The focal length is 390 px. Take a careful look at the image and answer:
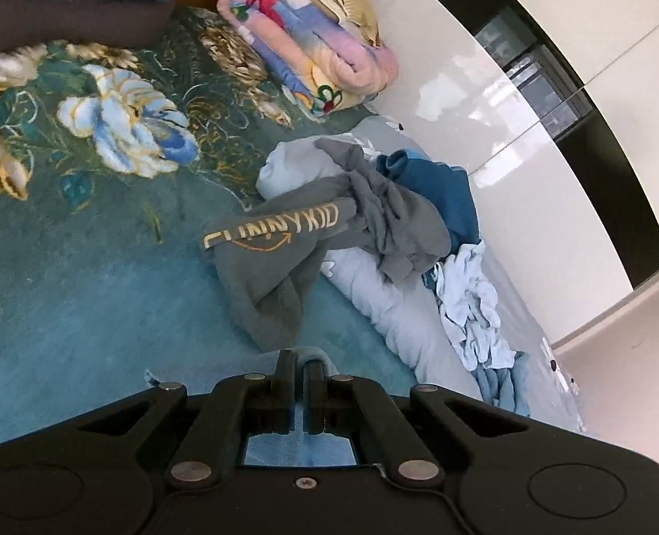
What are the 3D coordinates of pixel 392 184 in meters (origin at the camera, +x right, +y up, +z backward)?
(0.097, 0.126, -0.577)

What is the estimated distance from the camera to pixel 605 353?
2.70 m

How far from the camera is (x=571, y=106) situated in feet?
4.49

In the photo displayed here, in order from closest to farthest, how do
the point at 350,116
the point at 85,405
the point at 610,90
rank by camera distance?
the point at 85,405
the point at 350,116
the point at 610,90

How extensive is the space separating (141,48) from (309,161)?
0.33 m

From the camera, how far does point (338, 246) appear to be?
1.613 feet

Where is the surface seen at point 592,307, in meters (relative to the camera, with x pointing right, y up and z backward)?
(1.375, -0.209, -1.682)

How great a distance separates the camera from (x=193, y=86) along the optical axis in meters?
0.54

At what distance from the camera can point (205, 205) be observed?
41.7 cm

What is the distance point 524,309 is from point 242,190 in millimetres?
1151

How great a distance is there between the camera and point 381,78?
993 mm

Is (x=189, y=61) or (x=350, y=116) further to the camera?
(x=350, y=116)

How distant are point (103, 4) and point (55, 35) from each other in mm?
74

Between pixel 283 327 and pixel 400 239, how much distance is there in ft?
0.73

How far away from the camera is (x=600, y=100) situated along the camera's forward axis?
51.35 inches

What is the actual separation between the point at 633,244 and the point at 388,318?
1748 millimetres

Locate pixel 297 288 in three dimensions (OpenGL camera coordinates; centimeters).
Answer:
(-3.5, -2.3, -41.7)

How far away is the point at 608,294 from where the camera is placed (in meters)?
1.63

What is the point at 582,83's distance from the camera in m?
1.30

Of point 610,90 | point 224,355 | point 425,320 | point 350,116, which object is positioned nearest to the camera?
point 224,355

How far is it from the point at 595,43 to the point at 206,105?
66.92 inches

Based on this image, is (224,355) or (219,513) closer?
(219,513)

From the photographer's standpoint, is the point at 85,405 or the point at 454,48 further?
the point at 454,48
